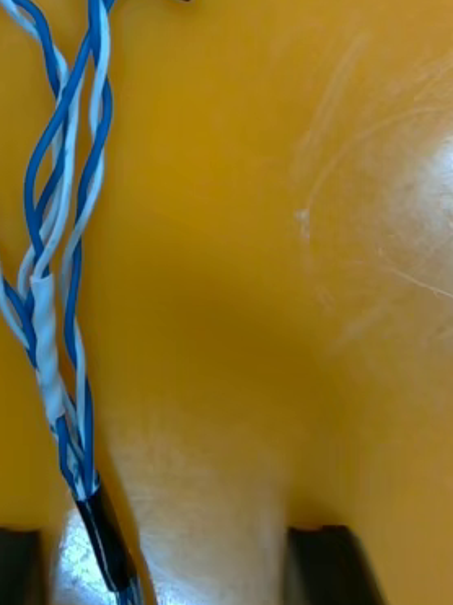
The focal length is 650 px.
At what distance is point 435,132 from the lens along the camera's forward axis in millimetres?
81

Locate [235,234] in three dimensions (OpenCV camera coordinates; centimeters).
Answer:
(0.1, -0.9, 8.4)

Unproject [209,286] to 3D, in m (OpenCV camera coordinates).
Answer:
(-0.002, -0.002, 0.086)

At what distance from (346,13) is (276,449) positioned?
0.200ft

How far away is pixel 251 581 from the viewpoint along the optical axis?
0.358 ft

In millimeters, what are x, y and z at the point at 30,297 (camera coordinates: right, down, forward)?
(-25, -1, 81)

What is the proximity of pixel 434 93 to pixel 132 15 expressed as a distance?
0.124 ft

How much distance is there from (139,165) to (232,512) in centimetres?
5.6

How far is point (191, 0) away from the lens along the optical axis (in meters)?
0.071

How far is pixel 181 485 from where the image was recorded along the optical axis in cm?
10.0

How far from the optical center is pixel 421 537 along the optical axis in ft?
0.355

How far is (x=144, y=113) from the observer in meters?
0.076

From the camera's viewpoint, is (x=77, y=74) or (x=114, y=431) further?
(x=114, y=431)

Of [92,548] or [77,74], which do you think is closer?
[77,74]

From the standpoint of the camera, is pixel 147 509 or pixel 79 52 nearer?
pixel 79 52

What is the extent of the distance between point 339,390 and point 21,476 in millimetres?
49

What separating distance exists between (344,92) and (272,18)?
0.041ft

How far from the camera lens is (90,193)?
7.8cm

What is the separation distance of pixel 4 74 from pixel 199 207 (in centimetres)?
2.9

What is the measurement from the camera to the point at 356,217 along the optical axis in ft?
0.277

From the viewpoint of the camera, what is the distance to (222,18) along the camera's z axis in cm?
7.2
